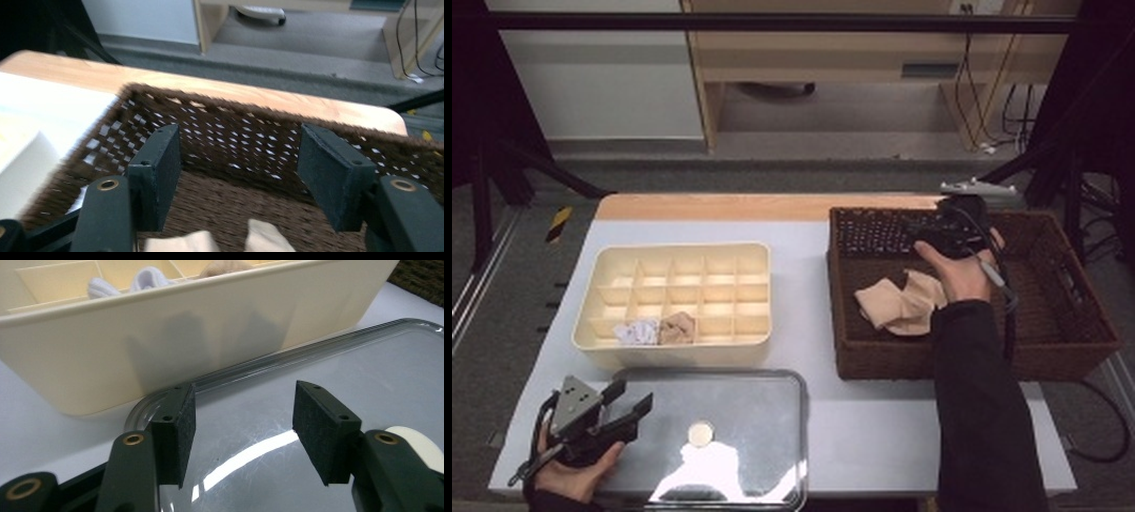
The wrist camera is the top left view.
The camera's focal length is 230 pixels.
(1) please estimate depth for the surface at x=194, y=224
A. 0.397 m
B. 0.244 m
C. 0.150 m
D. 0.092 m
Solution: B
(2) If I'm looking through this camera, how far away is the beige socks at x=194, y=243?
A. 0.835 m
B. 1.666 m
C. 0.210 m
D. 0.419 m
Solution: C
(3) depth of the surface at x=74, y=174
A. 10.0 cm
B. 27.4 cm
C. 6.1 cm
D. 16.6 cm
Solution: D
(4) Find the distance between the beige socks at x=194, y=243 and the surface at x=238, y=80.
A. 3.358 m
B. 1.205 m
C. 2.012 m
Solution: B
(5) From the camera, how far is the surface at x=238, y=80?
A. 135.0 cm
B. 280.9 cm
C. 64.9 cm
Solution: A
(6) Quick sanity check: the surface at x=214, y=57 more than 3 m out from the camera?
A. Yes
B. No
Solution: B
